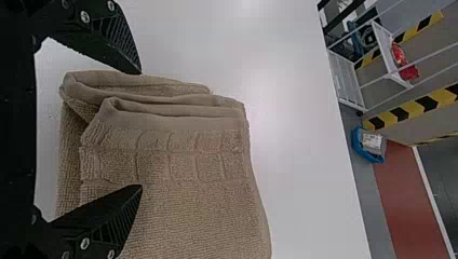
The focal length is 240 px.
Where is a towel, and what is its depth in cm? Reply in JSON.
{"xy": [200, 199], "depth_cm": 25.3}
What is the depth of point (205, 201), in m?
0.255
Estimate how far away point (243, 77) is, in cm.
37.9
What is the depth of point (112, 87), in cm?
24.6
